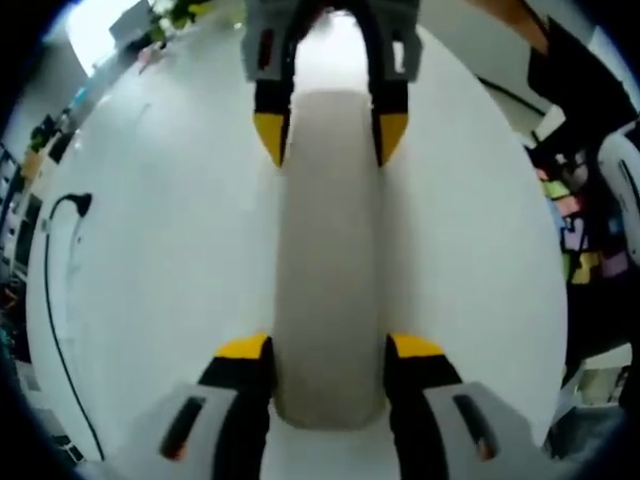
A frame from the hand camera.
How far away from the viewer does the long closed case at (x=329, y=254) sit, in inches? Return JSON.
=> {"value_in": 4.4}
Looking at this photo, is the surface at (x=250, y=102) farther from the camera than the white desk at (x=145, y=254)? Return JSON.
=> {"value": true}
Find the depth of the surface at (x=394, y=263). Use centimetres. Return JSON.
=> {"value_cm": 13.3}
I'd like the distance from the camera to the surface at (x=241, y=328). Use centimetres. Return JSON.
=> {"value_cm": 12.4}
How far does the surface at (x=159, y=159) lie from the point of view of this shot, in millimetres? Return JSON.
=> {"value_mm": 180}
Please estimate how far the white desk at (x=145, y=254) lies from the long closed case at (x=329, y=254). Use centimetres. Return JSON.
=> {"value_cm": 15.8}
